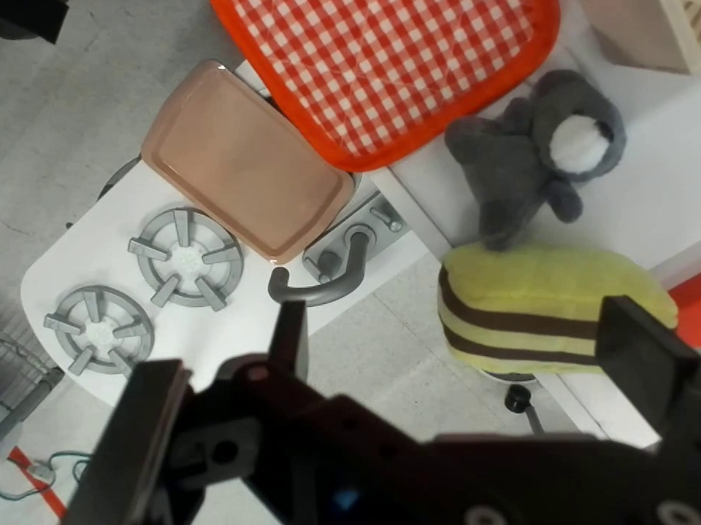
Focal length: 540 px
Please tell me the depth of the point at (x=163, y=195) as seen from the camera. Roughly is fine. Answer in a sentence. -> Looking through the camera, the point at (x=163, y=195) is about 64 cm away.
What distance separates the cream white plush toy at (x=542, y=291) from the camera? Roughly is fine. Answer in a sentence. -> In camera coordinates, the cream white plush toy at (x=542, y=291) has a depth of 19 cm.
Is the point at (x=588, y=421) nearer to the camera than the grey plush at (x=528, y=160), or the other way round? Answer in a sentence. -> Of the two, the grey plush at (x=528, y=160) and the point at (x=588, y=421), the one nearest the camera is the grey plush at (x=528, y=160).
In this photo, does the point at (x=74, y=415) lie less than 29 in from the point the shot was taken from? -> no
